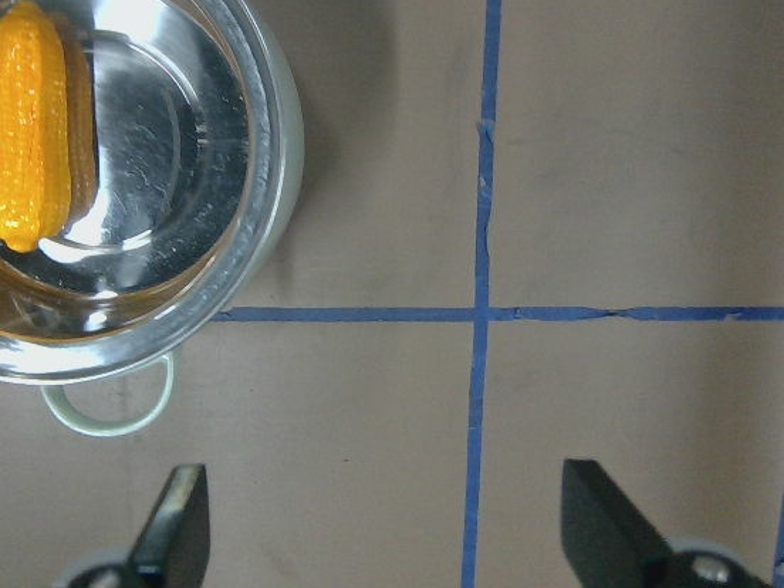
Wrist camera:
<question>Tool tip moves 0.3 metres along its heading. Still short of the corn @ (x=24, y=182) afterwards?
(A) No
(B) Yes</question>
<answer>A</answer>
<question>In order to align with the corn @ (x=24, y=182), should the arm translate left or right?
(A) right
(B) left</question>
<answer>B</answer>
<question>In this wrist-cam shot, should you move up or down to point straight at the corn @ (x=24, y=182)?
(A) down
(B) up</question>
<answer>B</answer>
